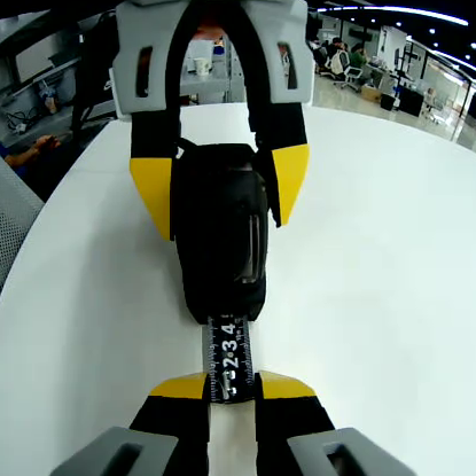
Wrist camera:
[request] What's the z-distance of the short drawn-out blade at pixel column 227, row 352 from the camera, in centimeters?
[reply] 12.6 cm.
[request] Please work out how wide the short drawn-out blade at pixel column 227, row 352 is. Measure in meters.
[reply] 0.024 m.
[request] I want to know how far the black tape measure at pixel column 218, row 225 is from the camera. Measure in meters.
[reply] 0.112 m.
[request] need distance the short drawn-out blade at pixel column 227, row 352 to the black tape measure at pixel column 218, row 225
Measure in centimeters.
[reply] 6.8 cm.
